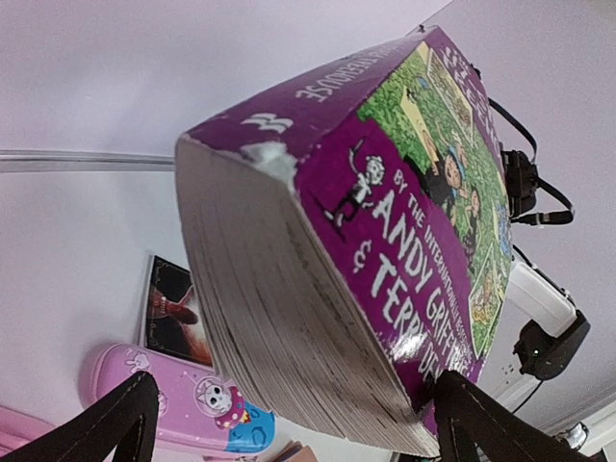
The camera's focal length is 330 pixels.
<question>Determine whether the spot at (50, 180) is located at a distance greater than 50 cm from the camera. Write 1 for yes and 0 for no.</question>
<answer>0</answer>
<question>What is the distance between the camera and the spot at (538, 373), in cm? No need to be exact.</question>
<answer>Roughly 38 cm.</answer>
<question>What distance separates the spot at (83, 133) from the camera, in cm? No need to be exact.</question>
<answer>The depth is 40 cm.</answer>
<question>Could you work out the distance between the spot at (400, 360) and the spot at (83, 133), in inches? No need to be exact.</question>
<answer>Close to 20 in.</answer>
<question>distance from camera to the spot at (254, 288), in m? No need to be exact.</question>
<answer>Roughly 0.07 m.</answer>
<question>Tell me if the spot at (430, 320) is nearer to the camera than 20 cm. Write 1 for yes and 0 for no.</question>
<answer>1</answer>
